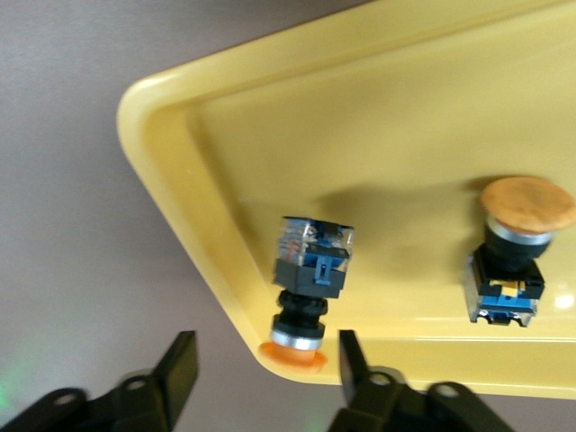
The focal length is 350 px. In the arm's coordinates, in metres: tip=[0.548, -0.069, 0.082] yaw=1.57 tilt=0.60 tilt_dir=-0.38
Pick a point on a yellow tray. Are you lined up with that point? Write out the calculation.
Yellow tray: pixel (371, 117)
Going straight down, the gripper lands at: (288, 278)
Offset right in the image: about 0.034 m
Offset up in the image: about 0.079 m
Image right, in the arm's axes = (cos(yaw), sin(yaw)) = (cos(1.57), sin(1.57)) = (0.001, 1.000)
Image up, in the arm's axes = (-sin(yaw), cos(yaw)) = (-1.000, 0.001)
Move = offset right * image right + offset up * image up = 0.034 * (0.001, 1.000) + 0.079 * (-1.000, 0.001) = (-0.079, 0.034) m
Target = tip + move = (0.548, -0.069) + (-0.079, 0.034) = (0.469, -0.035) m
Distance to move = sqrt((-0.079)^2 + 0.034^2) = 0.086 m
Lined up (within 0.02 m)? 0.086 >= 0.02, so no
